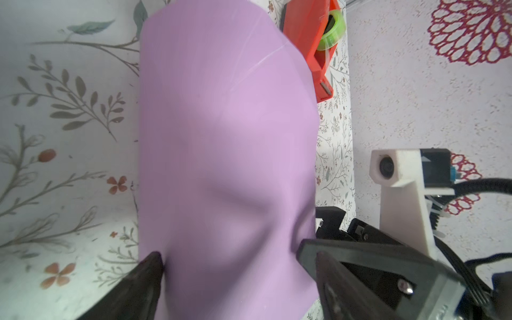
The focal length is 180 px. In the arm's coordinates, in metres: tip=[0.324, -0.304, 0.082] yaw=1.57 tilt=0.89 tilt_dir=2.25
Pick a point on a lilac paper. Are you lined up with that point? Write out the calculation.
Lilac paper: pixel (228, 100)
Going straight down, the gripper lands at: (235, 259)
Gap right in the image ≈ -0.013 m
Gap up in the image ≈ 0.076 m
Image right, in the arm's axes = (cos(yaw), sin(yaw)) = (cos(1.57), sin(1.57)) = (0.001, 1.000)
Image up, in the arm's axes = (-sin(yaw), cos(yaw)) = (-1.000, 0.001)
Move = gap right × image right + gap up × image up = -0.013 × (0.001, 1.000) + 0.076 × (-1.000, 0.001) = (-0.076, -0.013) m
New position = tip + move = (0.324, -0.304) + (-0.076, -0.013) = (0.248, -0.317) m
Distance to move = √((-0.076)² + (-0.013)²) = 0.077 m
Lined up (within 0.02 m)? 0.077 ≥ 0.02, so no
